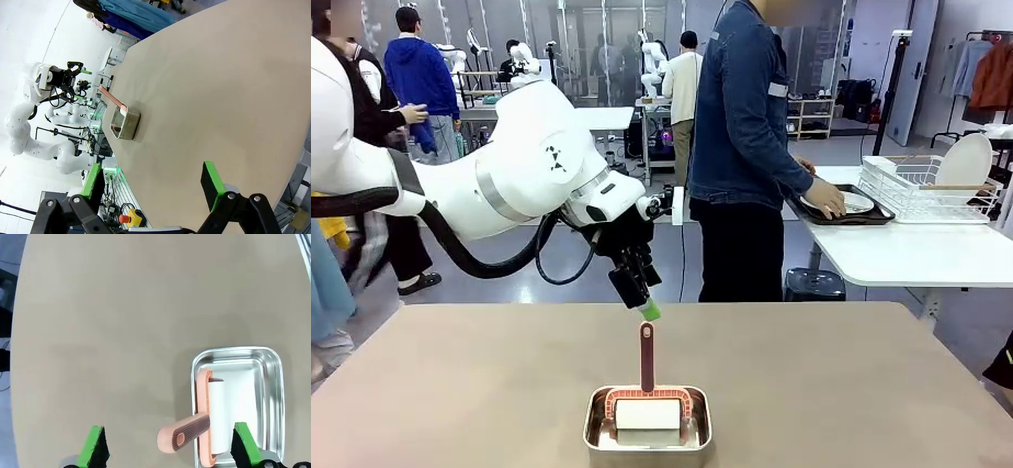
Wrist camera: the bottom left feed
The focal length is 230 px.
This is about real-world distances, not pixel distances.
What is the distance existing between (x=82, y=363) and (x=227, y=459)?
0.28 m

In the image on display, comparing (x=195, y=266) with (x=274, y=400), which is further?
(x=195, y=266)

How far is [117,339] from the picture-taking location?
37.0 centimetres

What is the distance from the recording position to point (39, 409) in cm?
37.0

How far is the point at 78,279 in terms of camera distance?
0.40 m

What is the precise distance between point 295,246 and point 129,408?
0.44m

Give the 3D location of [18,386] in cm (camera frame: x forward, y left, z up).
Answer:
(38.3, 26.7, -6.4)

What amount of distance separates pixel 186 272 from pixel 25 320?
12.61 inches

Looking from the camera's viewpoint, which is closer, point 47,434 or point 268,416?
point 268,416

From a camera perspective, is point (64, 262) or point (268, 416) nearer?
point (268, 416)

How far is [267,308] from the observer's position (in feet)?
1.14

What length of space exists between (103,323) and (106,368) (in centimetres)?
7.7

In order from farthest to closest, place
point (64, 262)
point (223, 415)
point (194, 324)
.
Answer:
point (64, 262)
point (194, 324)
point (223, 415)

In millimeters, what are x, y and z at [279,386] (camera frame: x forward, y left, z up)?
(276, -170, -46)

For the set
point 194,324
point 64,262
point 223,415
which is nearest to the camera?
point 223,415

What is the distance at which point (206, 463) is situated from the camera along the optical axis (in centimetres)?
27.1

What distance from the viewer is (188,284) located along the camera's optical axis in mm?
369

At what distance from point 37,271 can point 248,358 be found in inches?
17.39

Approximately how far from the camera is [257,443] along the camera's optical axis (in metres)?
0.31

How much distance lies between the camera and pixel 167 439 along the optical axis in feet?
0.60

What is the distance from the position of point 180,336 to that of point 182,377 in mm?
65

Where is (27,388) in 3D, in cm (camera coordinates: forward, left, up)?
(38.0, 24.4, -6.7)

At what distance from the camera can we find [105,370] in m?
0.36
